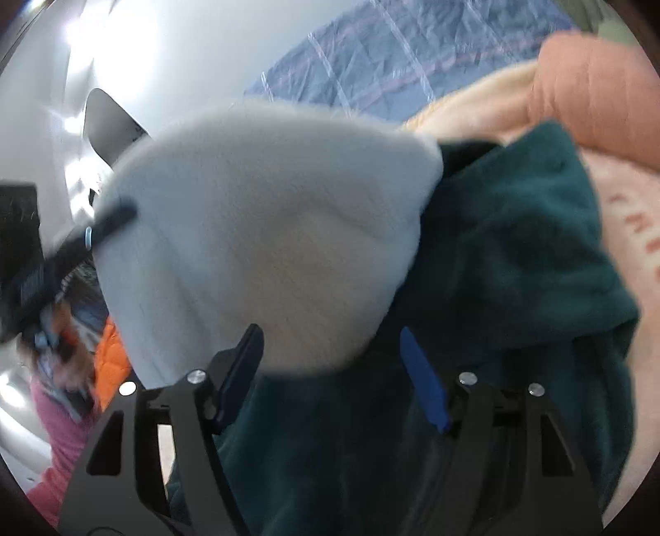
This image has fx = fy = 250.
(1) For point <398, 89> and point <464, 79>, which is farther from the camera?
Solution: point <398, 89>
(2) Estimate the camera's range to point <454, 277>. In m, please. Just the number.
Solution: 0.165
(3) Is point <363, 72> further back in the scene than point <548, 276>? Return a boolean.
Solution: true
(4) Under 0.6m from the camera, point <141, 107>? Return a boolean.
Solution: false
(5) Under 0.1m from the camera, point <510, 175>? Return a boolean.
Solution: false
